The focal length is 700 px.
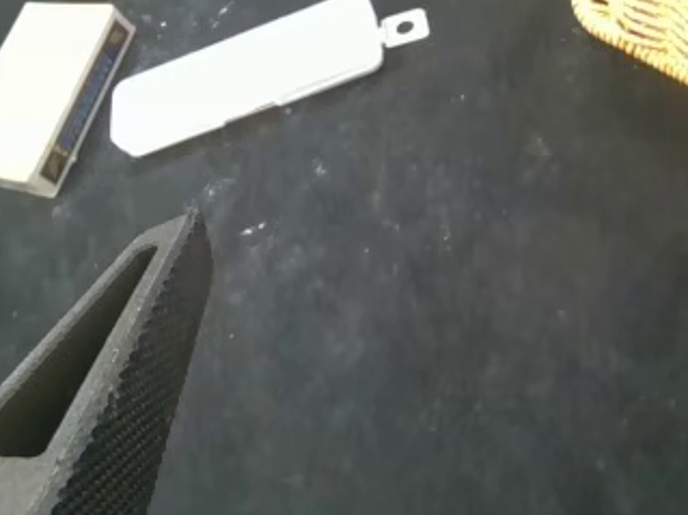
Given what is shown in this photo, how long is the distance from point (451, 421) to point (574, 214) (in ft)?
0.267

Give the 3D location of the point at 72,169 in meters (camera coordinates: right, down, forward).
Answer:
(-0.126, -0.041, 0.342)

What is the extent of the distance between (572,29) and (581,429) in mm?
152

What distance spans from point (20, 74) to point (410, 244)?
0.740 feet

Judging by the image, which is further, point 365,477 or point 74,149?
point 74,149

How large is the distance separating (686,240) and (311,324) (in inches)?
5.18

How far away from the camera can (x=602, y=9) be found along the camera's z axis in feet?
0.816

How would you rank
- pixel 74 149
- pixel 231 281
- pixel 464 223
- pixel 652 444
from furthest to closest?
pixel 74 149 > pixel 231 281 > pixel 464 223 > pixel 652 444

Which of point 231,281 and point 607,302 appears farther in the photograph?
point 231,281

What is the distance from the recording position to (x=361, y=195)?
0.271 metres

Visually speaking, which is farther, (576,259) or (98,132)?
(98,132)

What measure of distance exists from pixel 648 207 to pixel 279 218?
0.455ft

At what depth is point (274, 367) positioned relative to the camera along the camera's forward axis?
0.842ft

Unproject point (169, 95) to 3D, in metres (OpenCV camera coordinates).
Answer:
(-0.076, -0.072, 0.321)

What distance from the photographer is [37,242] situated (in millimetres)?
331

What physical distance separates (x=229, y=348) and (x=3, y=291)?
4.94 inches

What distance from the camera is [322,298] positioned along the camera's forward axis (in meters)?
0.260

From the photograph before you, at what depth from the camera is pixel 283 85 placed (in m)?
0.298

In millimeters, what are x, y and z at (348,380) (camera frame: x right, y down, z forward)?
(2, 42, 242)

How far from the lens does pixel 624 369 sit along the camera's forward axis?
20.7cm

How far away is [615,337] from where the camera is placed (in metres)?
0.212

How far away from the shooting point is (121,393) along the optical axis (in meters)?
0.091

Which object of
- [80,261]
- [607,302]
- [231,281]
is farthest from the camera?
[80,261]
